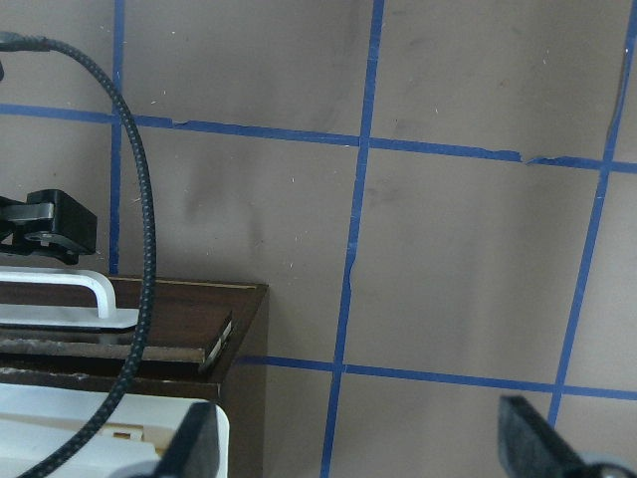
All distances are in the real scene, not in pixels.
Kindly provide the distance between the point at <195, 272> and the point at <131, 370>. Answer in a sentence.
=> Going straight from the point at <195, 272> to the point at <131, 370> covers 21.3 cm.
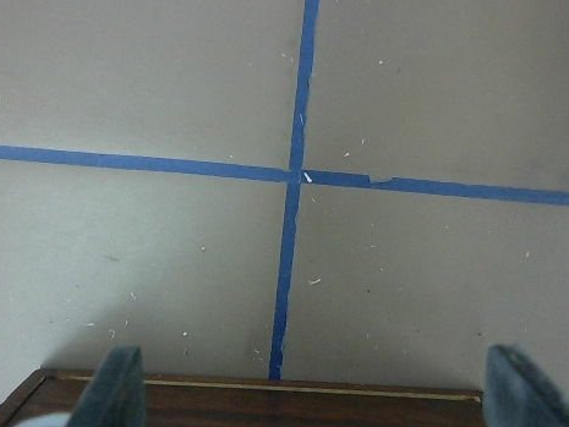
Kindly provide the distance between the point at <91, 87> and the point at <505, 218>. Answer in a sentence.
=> Going straight from the point at <91, 87> to the point at <505, 218> covers 31.3 cm.
